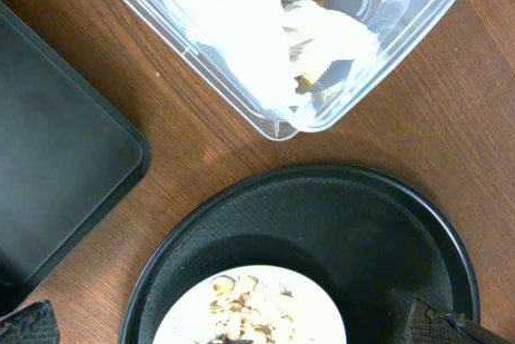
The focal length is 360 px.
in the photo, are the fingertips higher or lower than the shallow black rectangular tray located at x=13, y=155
Lower.
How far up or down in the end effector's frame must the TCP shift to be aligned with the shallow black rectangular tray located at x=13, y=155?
Down 0.029 m.
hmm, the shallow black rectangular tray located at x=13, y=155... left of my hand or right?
Left.
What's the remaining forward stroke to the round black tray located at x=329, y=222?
0.228 m.
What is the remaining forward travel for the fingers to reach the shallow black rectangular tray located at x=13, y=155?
0.202 m.
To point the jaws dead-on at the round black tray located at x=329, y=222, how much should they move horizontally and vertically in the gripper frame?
Right 0.090 m, down 0.107 m.
